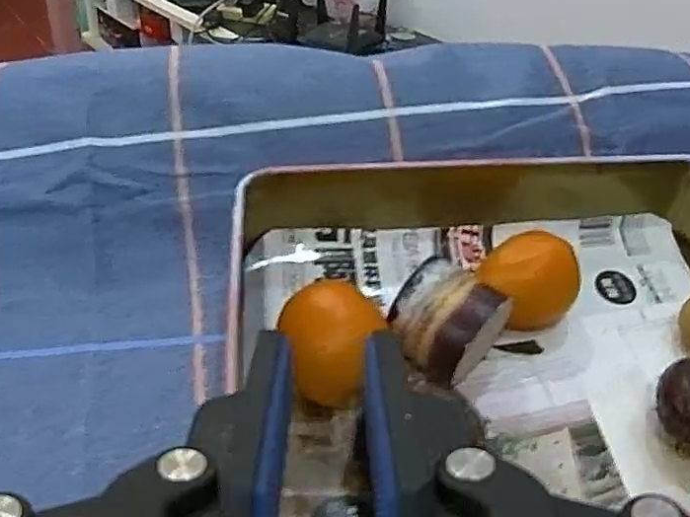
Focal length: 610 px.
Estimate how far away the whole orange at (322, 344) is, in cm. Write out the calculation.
Physical size ≈ 3.6 cm
Edges: (302, 394), (348, 283)
Size in pixels = sqrt((348 - 302)^2 + (394 - 283)^2) = 120 px
Distance from the camera = focal length * physical size / size in pixels = 610 * 3.6 / 120 = 18.3 cm
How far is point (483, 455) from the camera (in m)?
0.078
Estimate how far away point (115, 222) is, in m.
0.232
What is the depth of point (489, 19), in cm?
123.3
